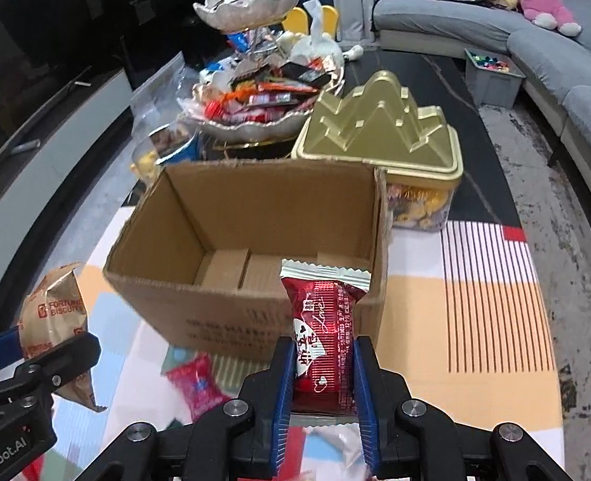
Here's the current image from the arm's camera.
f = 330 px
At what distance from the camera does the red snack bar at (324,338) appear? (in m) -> 0.111m, roughly.
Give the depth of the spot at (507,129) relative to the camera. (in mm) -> 1212mm from the camera.
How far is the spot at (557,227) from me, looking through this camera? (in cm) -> 84.1cm from the camera.
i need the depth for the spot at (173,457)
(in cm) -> 6.3cm, roughly.
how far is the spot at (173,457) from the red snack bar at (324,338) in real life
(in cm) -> Somewhere around 6.6cm.
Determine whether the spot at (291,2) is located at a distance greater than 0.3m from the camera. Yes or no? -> Yes.
